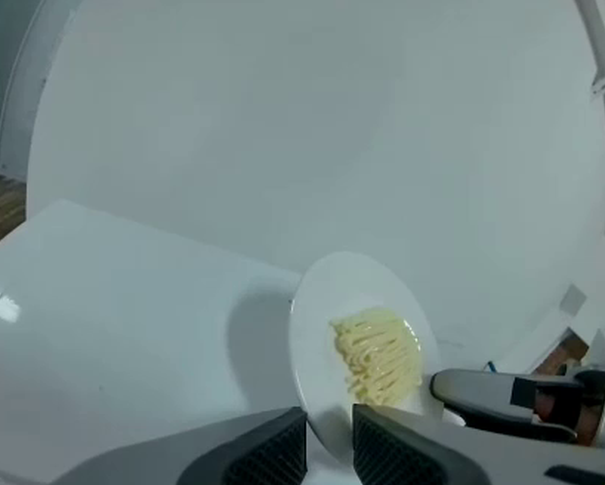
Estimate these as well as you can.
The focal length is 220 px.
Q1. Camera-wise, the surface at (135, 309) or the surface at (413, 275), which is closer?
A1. The surface at (135, 309), I think.

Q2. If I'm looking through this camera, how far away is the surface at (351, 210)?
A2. The surface at (351, 210) sits about 348 mm away.

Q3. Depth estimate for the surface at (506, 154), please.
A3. It's roughly 342 mm from the lens.

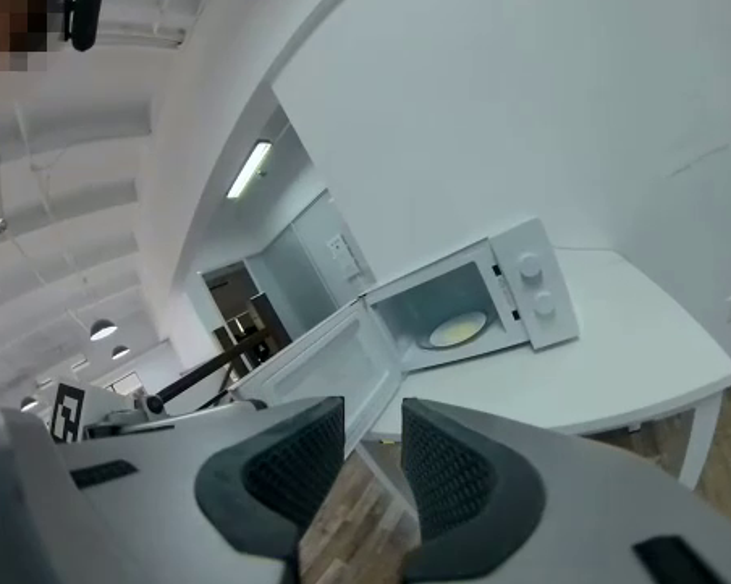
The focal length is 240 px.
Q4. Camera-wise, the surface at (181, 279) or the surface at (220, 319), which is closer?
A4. The surface at (181, 279), I think.

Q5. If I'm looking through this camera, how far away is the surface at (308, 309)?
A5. The surface at (308, 309) sits about 4701 mm away.

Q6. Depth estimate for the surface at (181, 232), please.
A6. It's roughly 2061 mm from the lens.

